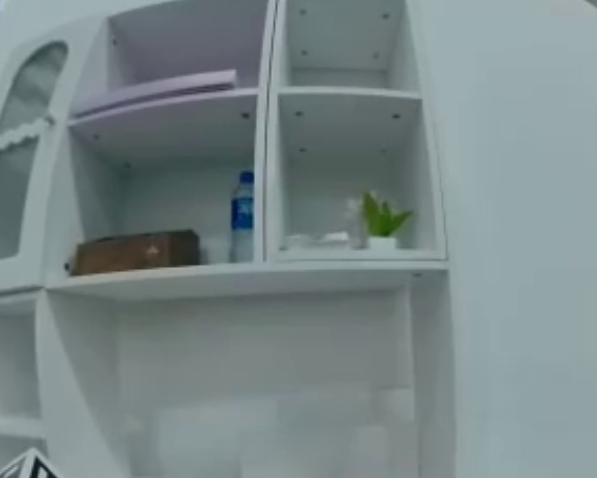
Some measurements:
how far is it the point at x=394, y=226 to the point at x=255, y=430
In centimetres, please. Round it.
about 54 cm

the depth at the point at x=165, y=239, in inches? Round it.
about 22 in

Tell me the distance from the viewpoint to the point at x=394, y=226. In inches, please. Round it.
about 24 in

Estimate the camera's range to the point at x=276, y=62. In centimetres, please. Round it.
about 59 cm

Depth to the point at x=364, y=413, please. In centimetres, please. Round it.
about 62 cm

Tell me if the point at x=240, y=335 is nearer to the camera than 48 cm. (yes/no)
no

